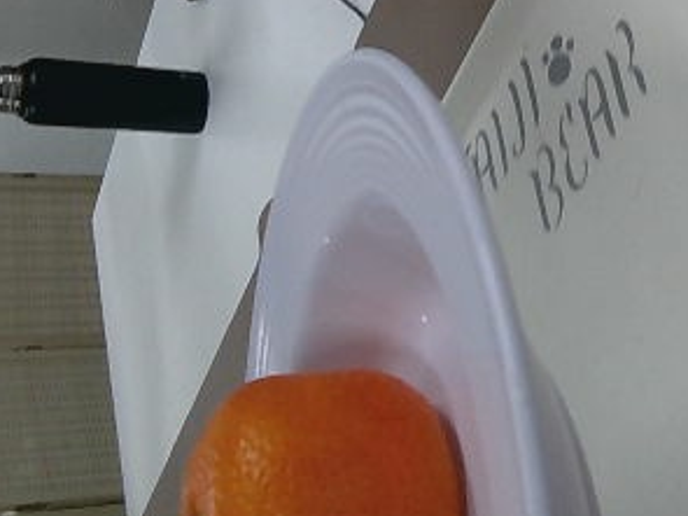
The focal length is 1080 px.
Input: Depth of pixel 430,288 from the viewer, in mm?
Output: 224 mm or so.
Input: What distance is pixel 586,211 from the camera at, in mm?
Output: I'd estimate 387 mm.
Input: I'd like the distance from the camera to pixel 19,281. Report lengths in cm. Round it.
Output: Its depth is about 217 cm.
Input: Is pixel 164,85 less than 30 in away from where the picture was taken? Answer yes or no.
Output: No.
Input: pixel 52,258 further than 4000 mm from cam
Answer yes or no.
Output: No.
